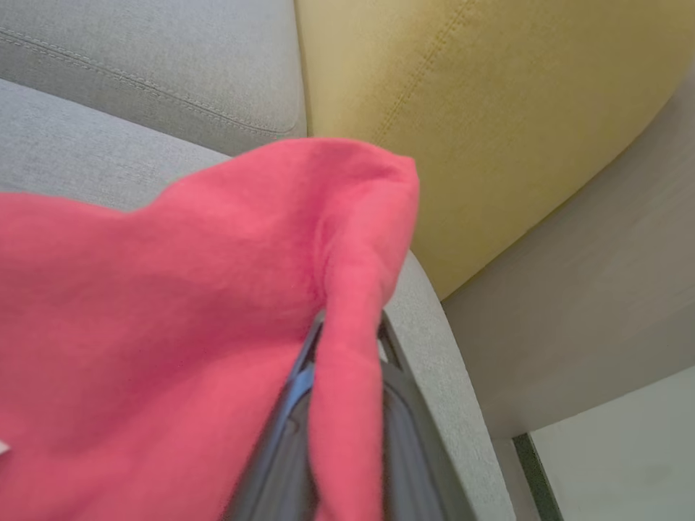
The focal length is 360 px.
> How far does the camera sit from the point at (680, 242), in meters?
0.376 m
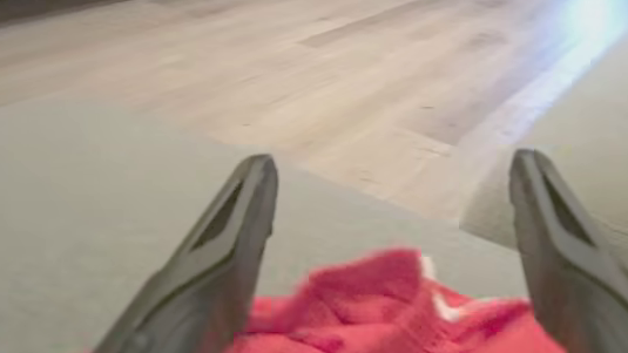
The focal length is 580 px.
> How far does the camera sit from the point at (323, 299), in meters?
0.283 m
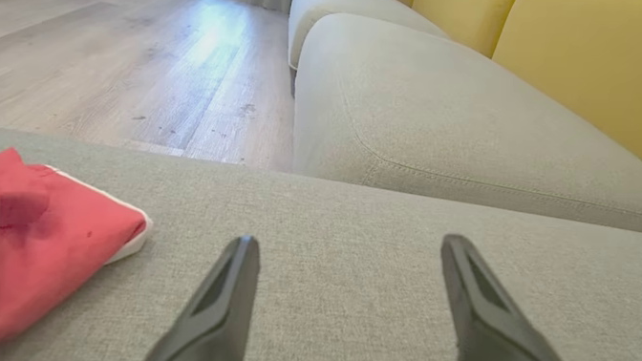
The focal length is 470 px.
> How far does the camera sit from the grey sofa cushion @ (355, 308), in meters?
0.219 m
